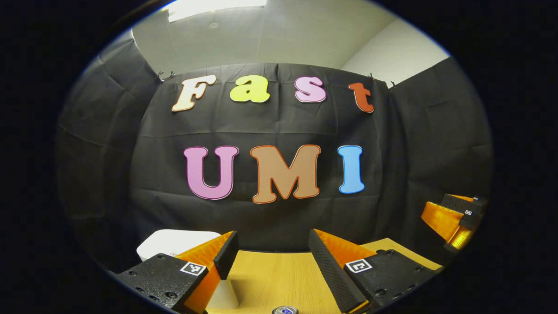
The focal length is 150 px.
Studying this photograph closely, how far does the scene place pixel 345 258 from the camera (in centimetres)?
7.6

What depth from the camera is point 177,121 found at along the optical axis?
2.225ft

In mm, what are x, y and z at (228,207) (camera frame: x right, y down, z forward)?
(-240, 273, 635)

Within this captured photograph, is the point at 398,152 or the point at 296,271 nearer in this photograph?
the point at 296,271

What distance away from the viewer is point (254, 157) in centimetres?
65.4

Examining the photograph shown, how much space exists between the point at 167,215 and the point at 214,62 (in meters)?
2.264

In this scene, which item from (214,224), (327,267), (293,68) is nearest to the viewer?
(327,267)

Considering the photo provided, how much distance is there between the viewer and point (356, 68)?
4.355 feet

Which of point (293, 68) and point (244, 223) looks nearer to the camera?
point (244, 223)

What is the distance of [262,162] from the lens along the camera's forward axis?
653 mm

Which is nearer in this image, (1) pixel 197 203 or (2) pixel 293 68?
(1) pixel 197 203

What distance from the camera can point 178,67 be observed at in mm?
1461

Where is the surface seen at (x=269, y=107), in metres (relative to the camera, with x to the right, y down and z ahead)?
(-0.045, -0.294, 0.727)

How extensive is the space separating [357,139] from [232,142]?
2.040 feet

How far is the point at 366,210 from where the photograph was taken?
2.010 feet

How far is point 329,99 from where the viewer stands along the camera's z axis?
0.719m

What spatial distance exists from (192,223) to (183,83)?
3.337 ft

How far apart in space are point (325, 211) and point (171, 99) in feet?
3.907

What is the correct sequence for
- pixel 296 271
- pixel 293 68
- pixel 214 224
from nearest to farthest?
1. pixel 296 271
2. pixel 214 224
3. pixel 293 68

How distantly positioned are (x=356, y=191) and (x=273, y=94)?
2.370 ft

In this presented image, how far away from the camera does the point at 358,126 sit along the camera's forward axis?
2.267ft

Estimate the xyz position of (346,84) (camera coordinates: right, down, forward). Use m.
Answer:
(0.426, -0.518, 0.744)

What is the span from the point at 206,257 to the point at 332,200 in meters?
0.667
